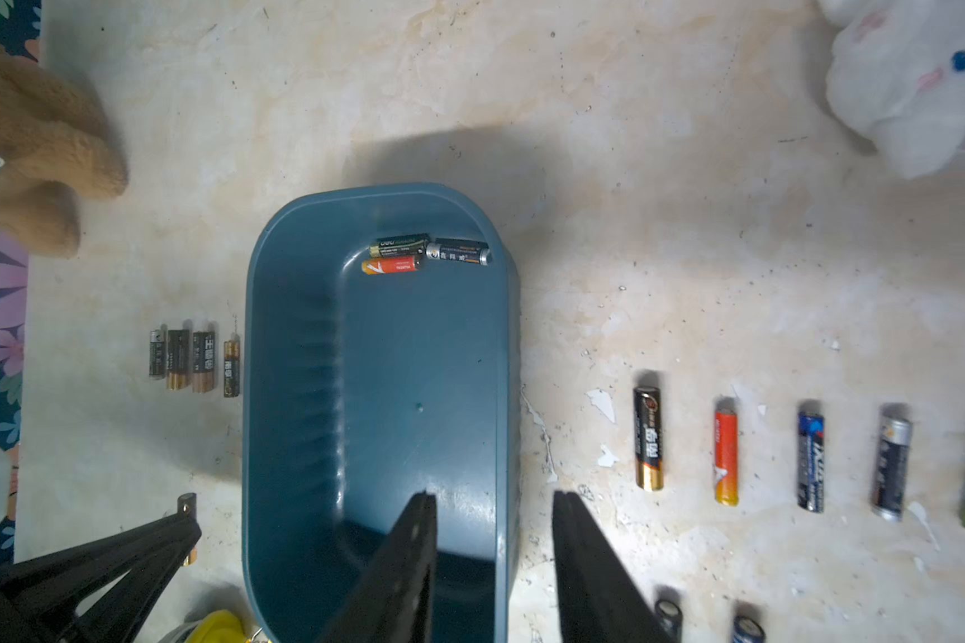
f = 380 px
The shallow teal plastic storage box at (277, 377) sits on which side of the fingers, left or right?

left

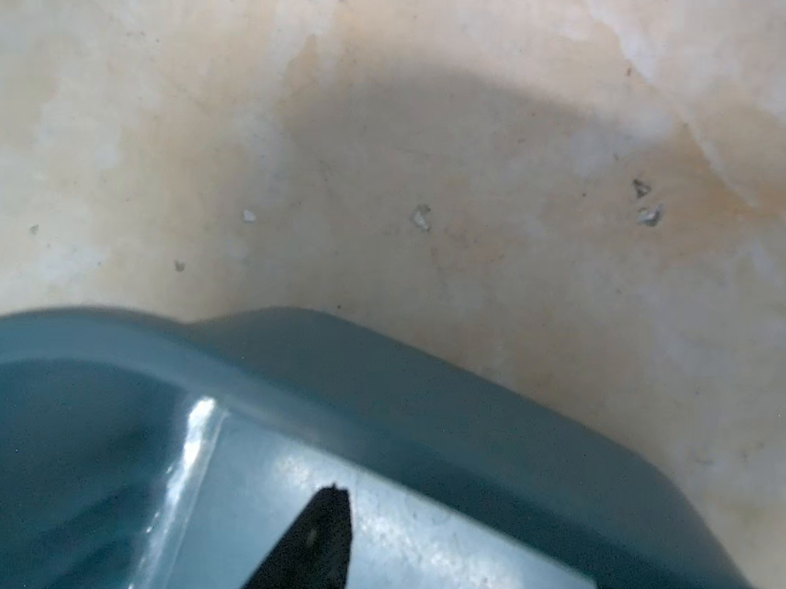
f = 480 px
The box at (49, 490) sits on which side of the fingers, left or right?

left

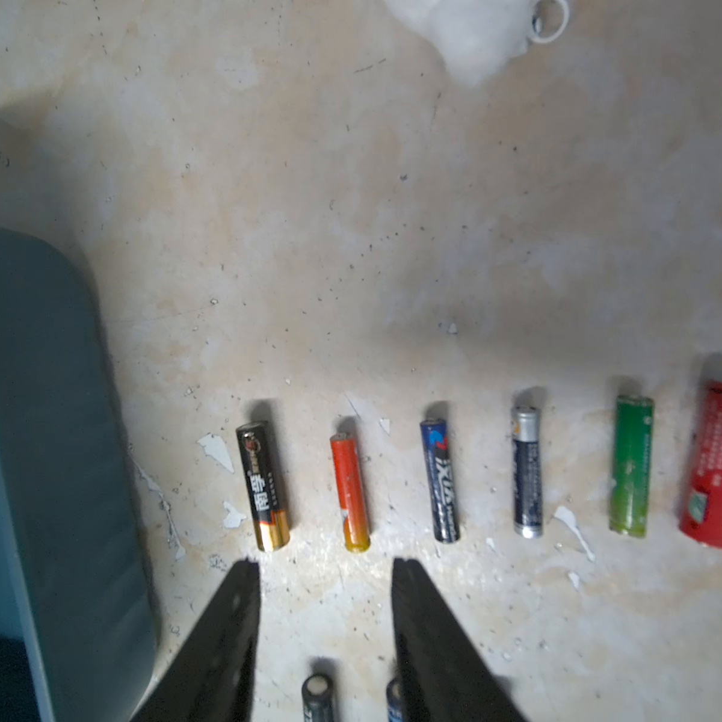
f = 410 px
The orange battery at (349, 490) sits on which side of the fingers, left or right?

right

